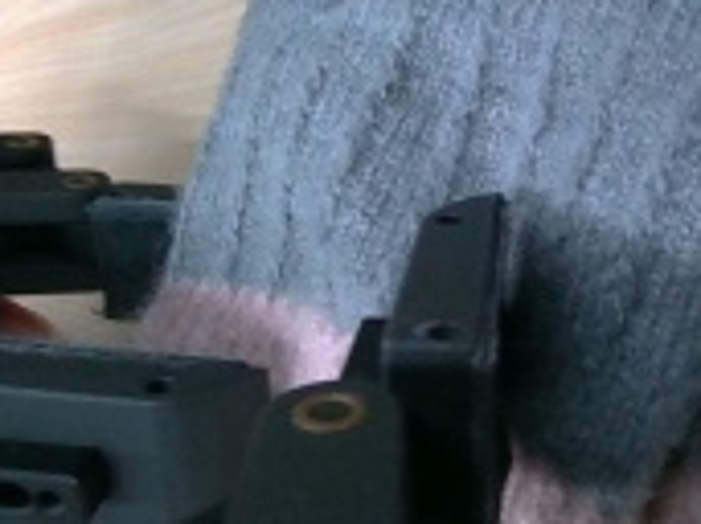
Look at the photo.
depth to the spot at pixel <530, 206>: 0.096 m.
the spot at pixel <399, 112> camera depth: 0.110 m.
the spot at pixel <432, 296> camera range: 0.076 m.
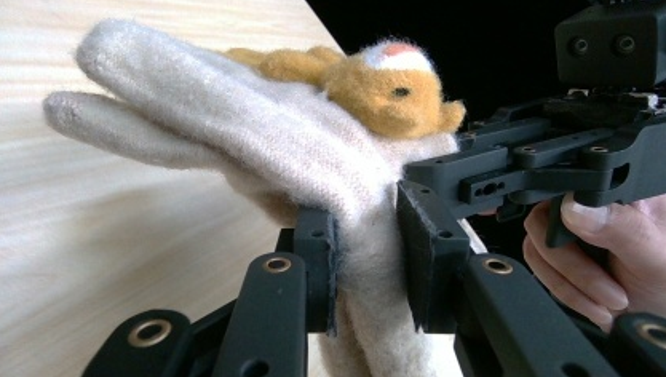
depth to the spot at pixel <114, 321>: 0.179 m.
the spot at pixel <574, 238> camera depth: 0.159 m.
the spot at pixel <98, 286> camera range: 0.182 m.
